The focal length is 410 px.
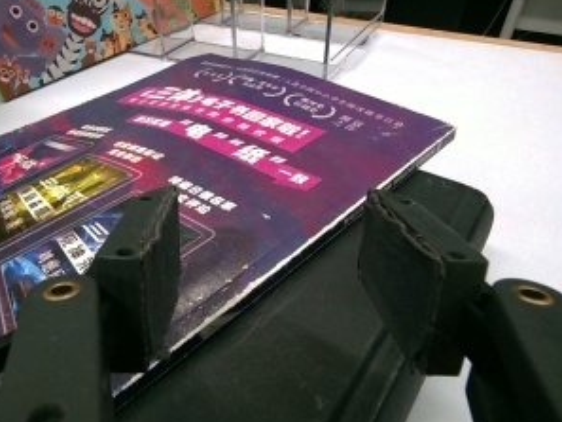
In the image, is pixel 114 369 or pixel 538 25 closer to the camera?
pixel 114 369

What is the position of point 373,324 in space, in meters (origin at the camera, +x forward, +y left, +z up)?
(0.127, -0.027, -0.034)

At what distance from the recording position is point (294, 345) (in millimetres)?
120

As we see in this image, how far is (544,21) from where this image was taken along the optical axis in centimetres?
157.6

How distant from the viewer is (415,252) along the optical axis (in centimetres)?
8.0

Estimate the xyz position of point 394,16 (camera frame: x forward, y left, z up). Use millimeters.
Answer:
(1587, -423, 735)

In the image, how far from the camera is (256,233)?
143 millimetres

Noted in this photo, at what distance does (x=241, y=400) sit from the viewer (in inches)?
4.24

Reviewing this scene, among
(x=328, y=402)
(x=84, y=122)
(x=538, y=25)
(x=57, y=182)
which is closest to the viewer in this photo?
(x=328, y=402)

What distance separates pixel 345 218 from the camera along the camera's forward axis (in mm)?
150

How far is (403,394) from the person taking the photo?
0.386 ft

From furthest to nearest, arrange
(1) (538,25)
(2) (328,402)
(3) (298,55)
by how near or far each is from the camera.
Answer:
(1) (538,25), (3) (298,55), (2) (328,402)

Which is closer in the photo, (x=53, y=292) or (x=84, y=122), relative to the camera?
(x=53, y=292)

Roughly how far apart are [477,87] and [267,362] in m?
0.292

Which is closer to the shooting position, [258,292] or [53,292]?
[53,292]

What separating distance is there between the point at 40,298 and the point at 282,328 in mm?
75

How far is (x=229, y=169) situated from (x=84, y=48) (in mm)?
265

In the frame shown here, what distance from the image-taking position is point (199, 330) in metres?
0.115

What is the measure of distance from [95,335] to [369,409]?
79 millimetres

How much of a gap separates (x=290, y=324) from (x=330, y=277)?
0.023 metres

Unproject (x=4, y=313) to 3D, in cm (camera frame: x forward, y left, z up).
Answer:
(11.7, 8.4, -3.1)

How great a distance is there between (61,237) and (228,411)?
0.086m

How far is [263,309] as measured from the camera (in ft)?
0.423
